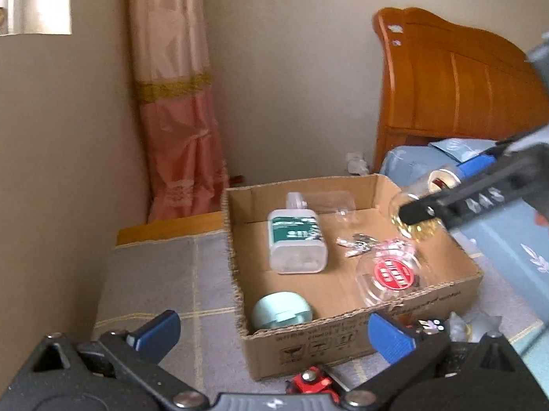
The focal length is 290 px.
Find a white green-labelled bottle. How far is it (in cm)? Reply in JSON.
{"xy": [296, 241], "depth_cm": 31.3}
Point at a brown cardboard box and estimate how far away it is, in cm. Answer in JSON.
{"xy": [356, 334], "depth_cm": 23.4}
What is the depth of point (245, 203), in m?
0.41
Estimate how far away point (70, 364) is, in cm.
6.6
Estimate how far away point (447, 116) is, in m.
1.02
